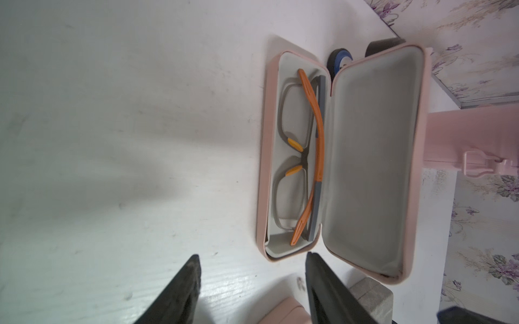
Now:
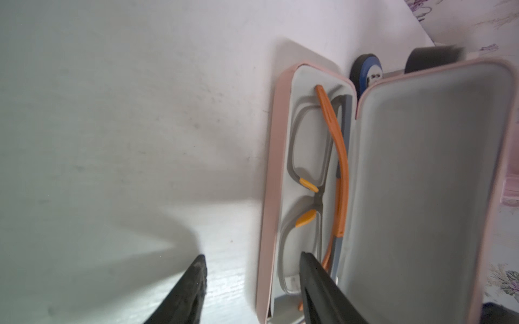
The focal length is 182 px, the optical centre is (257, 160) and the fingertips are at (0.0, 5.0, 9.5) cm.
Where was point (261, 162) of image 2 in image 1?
[258, 124]
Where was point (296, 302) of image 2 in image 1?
[288, 240]
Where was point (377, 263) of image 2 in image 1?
[349, 205]
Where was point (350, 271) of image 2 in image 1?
[331, 218]
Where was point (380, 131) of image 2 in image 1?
[348, 104]
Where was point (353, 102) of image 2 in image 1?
[327, 82]
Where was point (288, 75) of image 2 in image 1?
[276, 59]
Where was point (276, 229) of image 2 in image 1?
[270, 174]
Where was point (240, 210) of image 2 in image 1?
[243, 159]
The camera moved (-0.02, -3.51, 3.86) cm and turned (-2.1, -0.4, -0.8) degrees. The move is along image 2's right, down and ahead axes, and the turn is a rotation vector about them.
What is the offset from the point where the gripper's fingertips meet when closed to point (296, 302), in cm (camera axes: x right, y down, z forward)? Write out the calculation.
Same point in image 1: (288, 240)
Lens distortion: small
Without the rotation = (288, 240) rotated by (2.1, 0.4, 0.8) degrees = (288, 233)
Disparity in y = 233 − 302 = -69 px
Pixels from centre = 233 − 160 = 73 px
Depth = (focal length × move down − pixels from centre × move ahead) ÷ disparity = (182 × (-3.51) − 73 × 3.86) ÷ (-69) = (-638.82 − 281.78) ÷ (-69) = -920.6 ÷ (-69) = 13.3 cm
Right of the camera ≈ 2.8 cm
Down from the camera ≈ 9.8 cm
From the fingertips = (right, down, depth) − fingertips = (2.8, 9.8, 13.3) − (0.0, 5.0, 9.5) = (2.8, 4.8, 3.8) cm
Would the fingertips close on that exact spot? no
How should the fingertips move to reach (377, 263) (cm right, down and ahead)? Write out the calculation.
Same point in image 1: (349, 205)
Lens distortion: small
Without the rotation = (349, 205) rotated by (2.1, 0.4, 0.8) degrees = (349, 199)
Disparity in y = 199 − 263 = -64 px
Pixels from centre = 199 − 160 = 39 px
Depth = (focal length × move down − pixels from centre × move ahead) ÷ disparity = (182 × (-3.51) − 39 × 3.86) ÷ (-64) = (-638.82 − 150.54) ÷ (-64) = -789.36 ÷ (-64) = 12.3 cm
Right of the camera ≈ 8.1 cm
Down from the camera ≈ 6.6 cm
From the fingertips = (right, down, depth) − fingertips = (8.1, 6.6, 12.3) − (0.0, 5.0, 9.5) = (8.1, 1.6, 2.8) cm
Would the fingertips close on that exact spot? no
